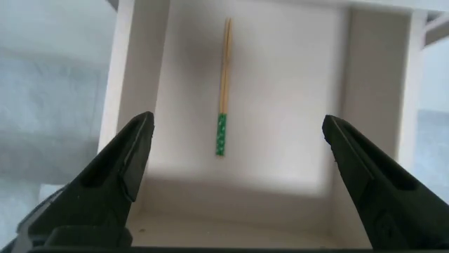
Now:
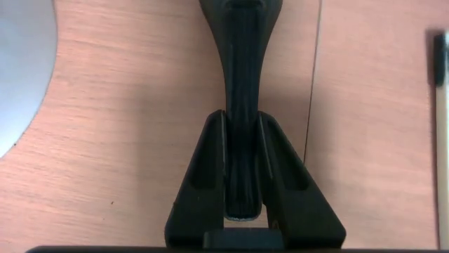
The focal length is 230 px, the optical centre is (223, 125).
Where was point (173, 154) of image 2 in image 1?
out of view
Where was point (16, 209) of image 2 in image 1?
out of view
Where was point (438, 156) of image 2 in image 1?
out of view
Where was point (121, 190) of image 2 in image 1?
out of view
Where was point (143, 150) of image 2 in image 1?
out of view
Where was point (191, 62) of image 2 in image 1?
out of view
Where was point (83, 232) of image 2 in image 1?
out of view
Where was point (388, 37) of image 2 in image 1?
out of view
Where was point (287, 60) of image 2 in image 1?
out of view
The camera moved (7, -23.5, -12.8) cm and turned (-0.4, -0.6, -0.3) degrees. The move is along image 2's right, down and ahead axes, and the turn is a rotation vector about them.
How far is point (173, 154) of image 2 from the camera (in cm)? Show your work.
In image 1: out of view, so can't triangulate
Estimated depth ≈ 14.0 cm
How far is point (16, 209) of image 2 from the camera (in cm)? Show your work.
In image 1: out of view, so can't triangulate
Estimated depth ≈ 13.4 cm
